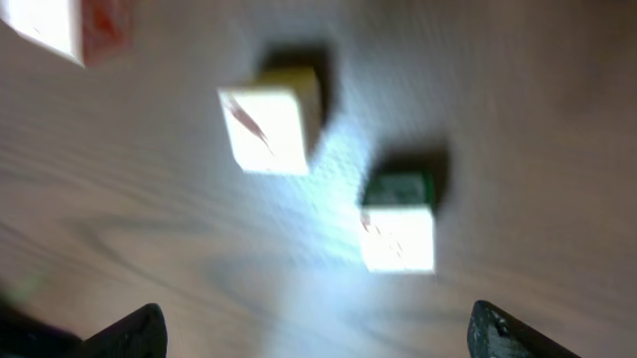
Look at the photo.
Q: need to line the fingers up with the whitish block at (81, 28), which way, left or right? Answer in JSON.
A: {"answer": "left"}
Q: Find how much the whitish block at (81, 28) is above or below the end effector axis, per the wrist camera. [inches] Answer in JSON. Count up as positive.
A: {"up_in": 2.9}
Q: Given the gripper's current pointing direction, how far ahead of the fingertips is the whitish block at (81, 28)? [inches] Answer in JSON.
A: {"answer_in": 3.0}
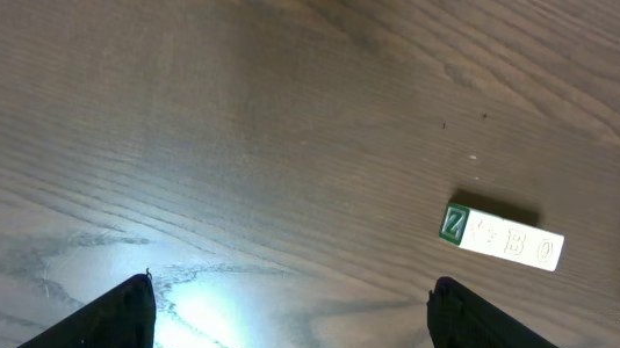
Q: need to line the fingers up with the whitish block at (484, 233), which way, left or right? Answer in JSON.
A: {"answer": "right"}
Q: Given the gripper's current pointing direction, how far ahead of the fingertips is the whitish block at (484, 233)? [inches] Answer in JSON.
A: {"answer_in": 6.3}
